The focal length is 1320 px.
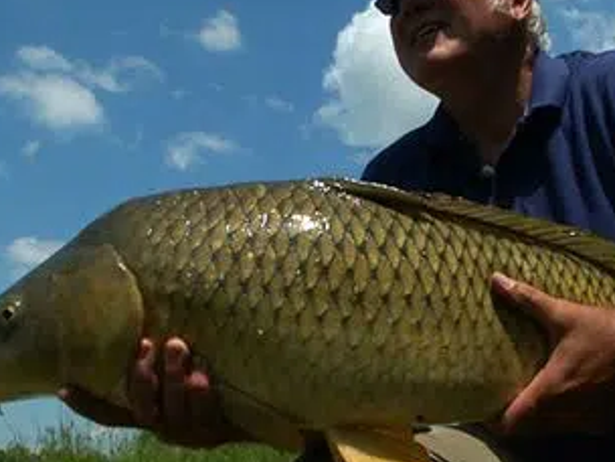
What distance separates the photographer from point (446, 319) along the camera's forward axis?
2.24m

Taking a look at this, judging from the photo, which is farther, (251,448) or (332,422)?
(251,448)

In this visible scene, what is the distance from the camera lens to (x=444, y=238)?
2318mm

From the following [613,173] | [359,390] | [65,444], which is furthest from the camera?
[65,444]

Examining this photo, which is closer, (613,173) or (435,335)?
(435,335)

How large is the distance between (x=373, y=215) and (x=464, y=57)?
0.80m

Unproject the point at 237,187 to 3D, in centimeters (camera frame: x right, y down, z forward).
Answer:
(-13, -8, 239)

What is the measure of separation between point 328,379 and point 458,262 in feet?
1.01

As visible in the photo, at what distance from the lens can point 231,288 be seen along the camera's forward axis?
7.35ft

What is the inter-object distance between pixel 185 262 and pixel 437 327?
0.45m

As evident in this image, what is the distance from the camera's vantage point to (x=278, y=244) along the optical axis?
227cm

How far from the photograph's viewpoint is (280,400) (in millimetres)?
2240

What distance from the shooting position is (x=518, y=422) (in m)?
2.27

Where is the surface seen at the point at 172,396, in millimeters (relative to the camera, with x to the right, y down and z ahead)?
(-238, 291, 2351)

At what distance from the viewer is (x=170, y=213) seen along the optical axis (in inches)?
92.4

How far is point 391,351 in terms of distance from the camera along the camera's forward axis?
221 cm

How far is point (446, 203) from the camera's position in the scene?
7.78ft

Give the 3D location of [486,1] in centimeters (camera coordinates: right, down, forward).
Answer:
(42, -53, 306)

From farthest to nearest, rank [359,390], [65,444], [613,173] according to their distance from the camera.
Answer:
1. [65,444]
2. [613,173]
3. [359,390]

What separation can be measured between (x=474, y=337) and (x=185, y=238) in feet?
1.73

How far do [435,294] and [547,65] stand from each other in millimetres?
947

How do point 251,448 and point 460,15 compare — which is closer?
point 460,15

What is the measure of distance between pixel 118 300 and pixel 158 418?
321mm
